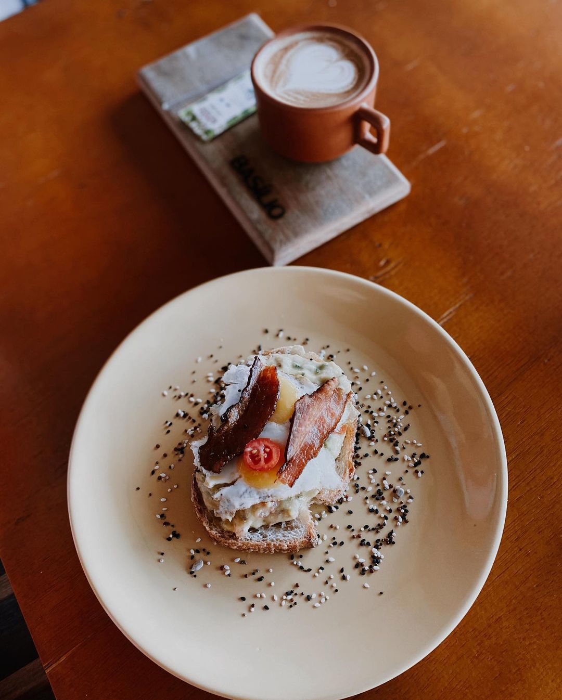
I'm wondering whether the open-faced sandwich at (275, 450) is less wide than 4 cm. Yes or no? No.
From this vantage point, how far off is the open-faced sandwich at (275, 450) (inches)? 20.3 in from the camera.
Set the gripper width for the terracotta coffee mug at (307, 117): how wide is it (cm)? I'd estimate 8.8 cm.
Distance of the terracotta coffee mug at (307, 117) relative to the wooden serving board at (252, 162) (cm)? ~7.3 cm
